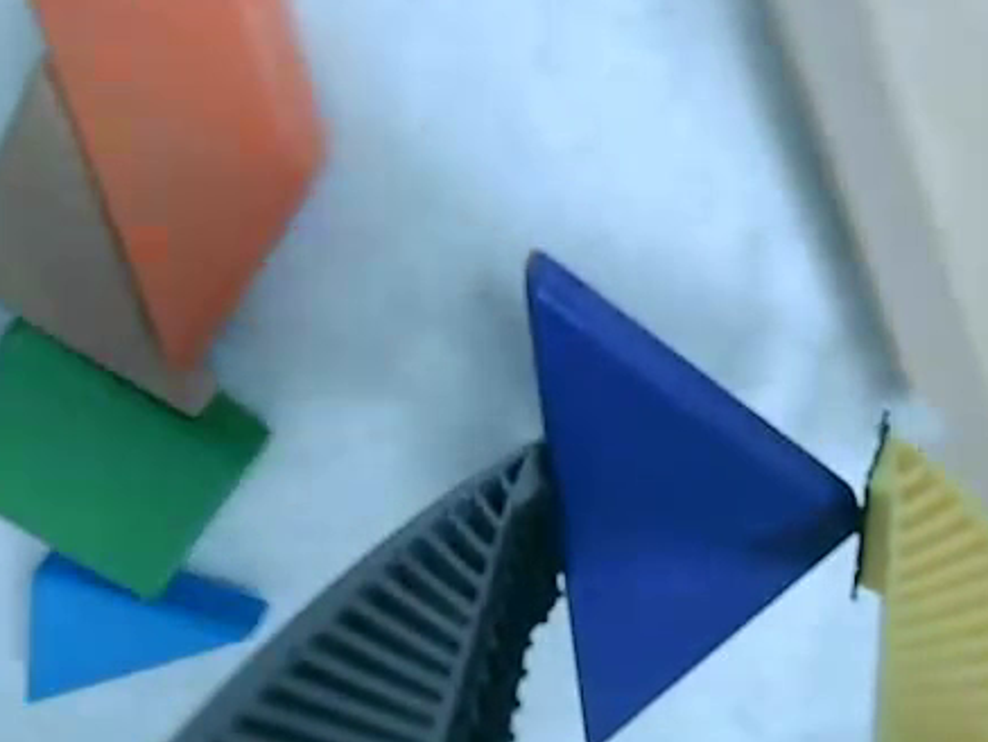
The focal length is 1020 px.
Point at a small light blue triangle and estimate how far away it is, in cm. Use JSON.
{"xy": [130, 627], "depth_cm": 16.5}
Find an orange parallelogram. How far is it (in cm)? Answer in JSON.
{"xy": [175, 50], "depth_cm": 11.6}
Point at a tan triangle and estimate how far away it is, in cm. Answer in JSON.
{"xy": [50, 254], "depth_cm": 12.9}
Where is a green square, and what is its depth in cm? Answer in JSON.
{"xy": [96, 458], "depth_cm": 14.6}
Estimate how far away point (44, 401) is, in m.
0.141
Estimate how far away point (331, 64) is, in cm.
12.6
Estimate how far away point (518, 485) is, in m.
0.113
